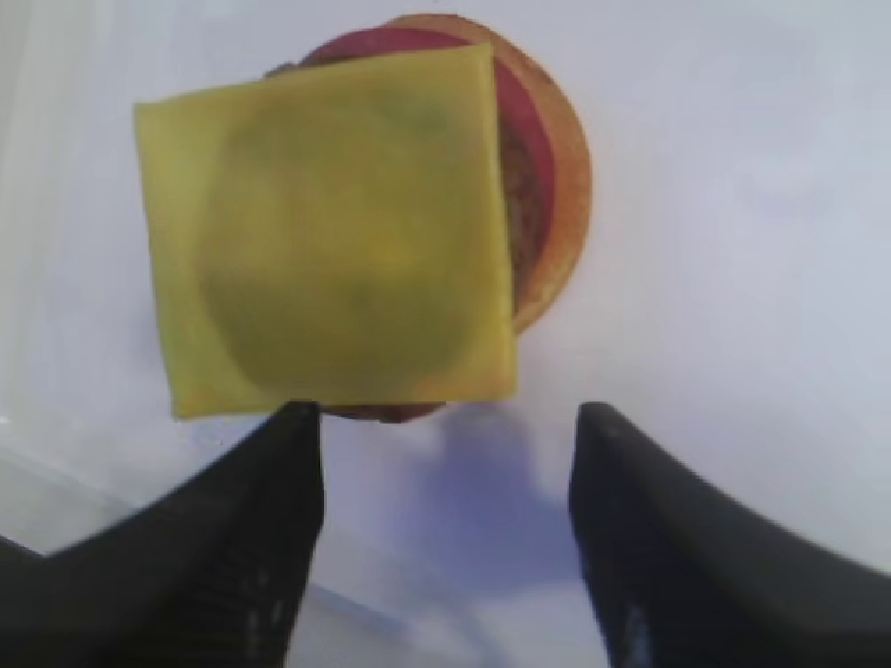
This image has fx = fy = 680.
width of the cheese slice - 0.09m
